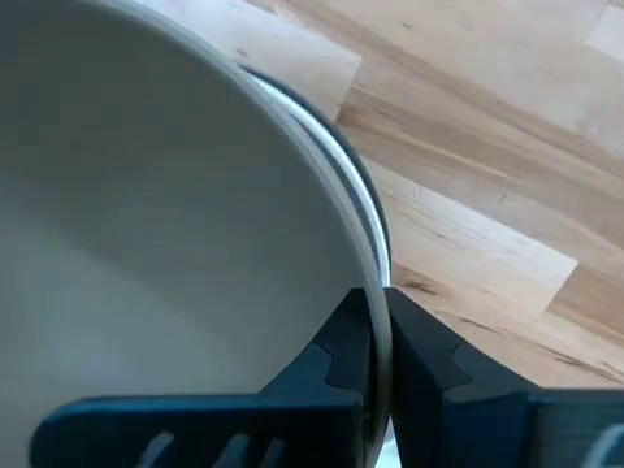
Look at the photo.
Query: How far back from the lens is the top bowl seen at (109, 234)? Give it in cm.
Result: About 12.8 cm.
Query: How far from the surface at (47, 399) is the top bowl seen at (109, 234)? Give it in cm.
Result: Estimated: 6.0 cm.
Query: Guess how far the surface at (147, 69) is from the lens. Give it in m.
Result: It's about 0.101 m away.
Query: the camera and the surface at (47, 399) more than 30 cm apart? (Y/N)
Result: N
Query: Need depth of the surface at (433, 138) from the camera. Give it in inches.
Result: Maybe 8.0 in.
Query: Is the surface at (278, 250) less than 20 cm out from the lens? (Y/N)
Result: Y
